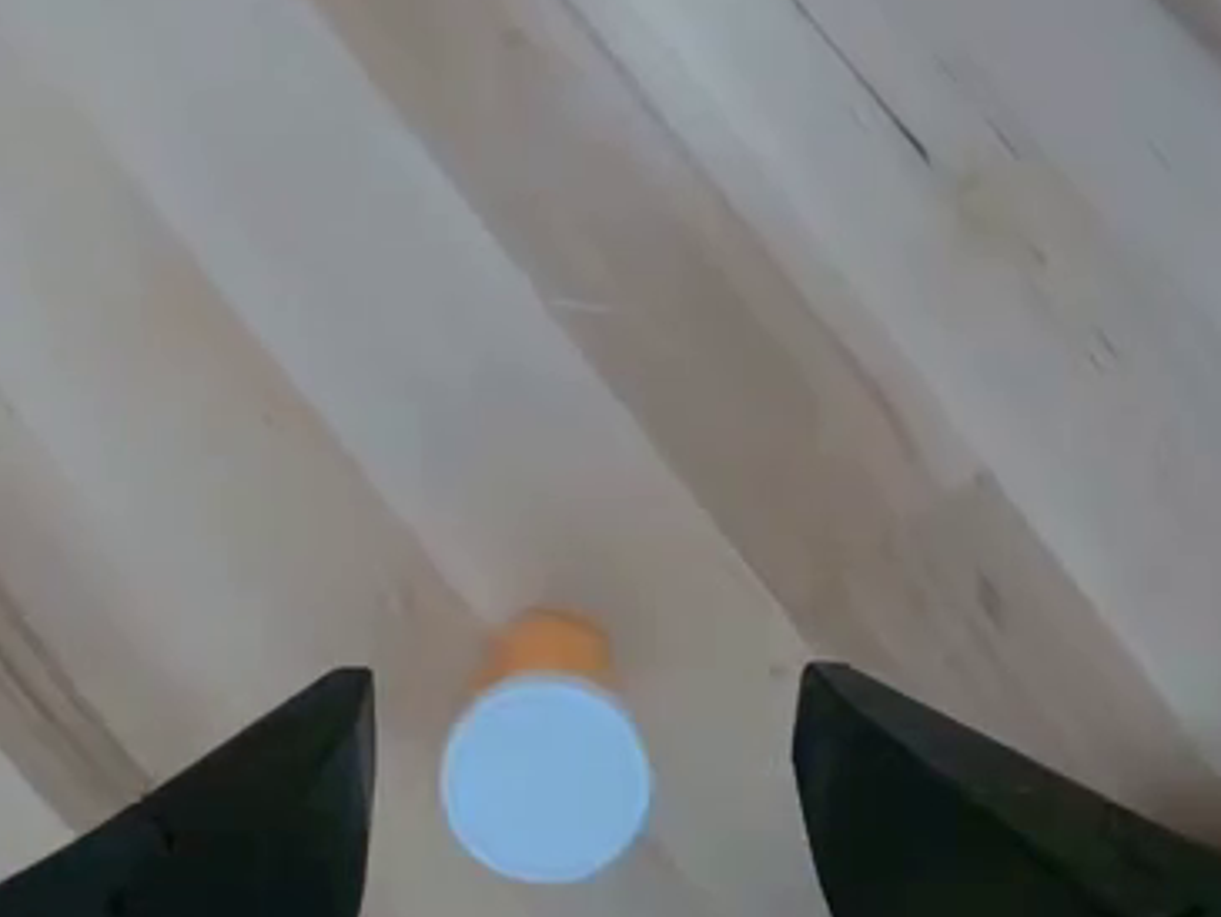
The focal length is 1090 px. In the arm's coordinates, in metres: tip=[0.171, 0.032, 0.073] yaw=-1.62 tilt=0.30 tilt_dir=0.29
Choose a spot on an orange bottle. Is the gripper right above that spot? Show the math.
Orange bottle: at (543, 758)
Going straight down, the gripper lands at: (596, 667)
Gap right in the image ≈ -0.006 m
Gap up in the image ≈ -0.011 m
Image right, in the arm's axes = (cos(yaw), sin(yaw)) = (cos(-1.62), sin(-1.62)) = (-0.049, -0.999)
Image up, in the arm's axes = (-sin(yaw), cos(yaw)) = (0.999, -0.049)
Move = gap right × image right + gap up × image up = -0.006 × (-0.049, -0.999) + (-0.011) × (0.999, -0.049) = (-0.011, 0.007) m
Target = tip + move = (0.171, 0.032) + (-0.011, 0.007) = (0.160, 0.039) m
Distance to move = √((-0.011)² + 0.007²) = 0.013 m
Lined up (within 0.02 m)? 0.013 < 0.02, so yes
